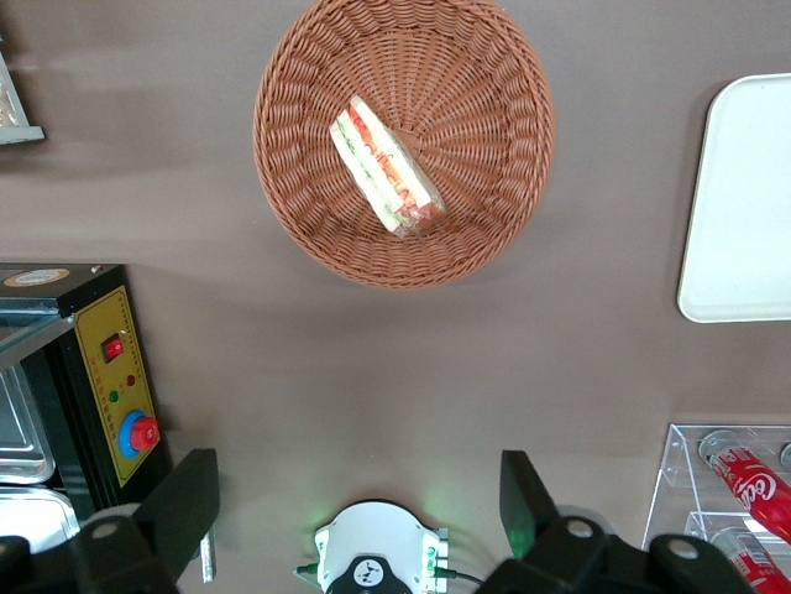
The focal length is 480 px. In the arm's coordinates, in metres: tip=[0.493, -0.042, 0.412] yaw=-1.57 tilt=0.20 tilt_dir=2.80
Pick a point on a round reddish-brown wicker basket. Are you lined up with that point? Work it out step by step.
Round reddish-brown wicker basket: at (446, 71)
Going straight down, the gripper lands at: (410, 224)
Gap right in the picture ≈ 0.037 m
Gap up in the picture ≈ 0.157 m
Picture right, in the arm's axes = (cos(yaw), sin(yaw)) = (cos(-1.57), sin(-1.57)) = (0.001, -1.000)
Picture up, in the arm's axes = (-sin(yaw), cos(yaw)) = (1.000, 0.001)
Move = gap right × picture right + gap up × picture up = 0.037 × (0.001, -1.000) + 0.157 × (1.000, 0.001) = (0.157, -0.037) m
New position = tip + move = (0.493, -0.042) + (0.157, -0.037) = (0.650, -0.079) m
Distance to move = √(0.157² + (-0.037)²) = 0.161 m
Lined up (within 0.02 m)? 0.161 ≥ 0.02, so no
